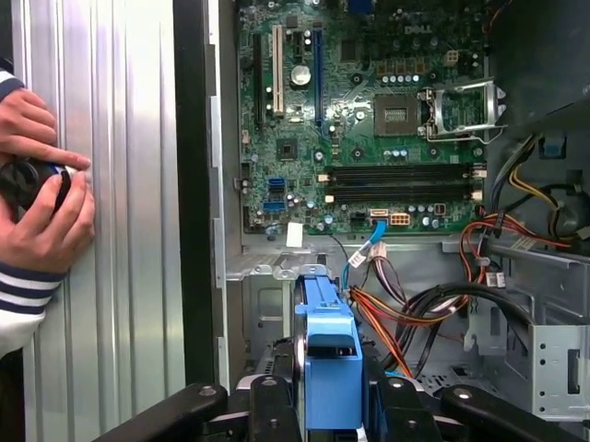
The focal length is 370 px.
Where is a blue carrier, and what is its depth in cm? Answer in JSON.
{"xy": [329, 364], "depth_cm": 13.4}
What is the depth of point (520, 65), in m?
0.306
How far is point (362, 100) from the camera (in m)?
0.368
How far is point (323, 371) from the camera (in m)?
0.134
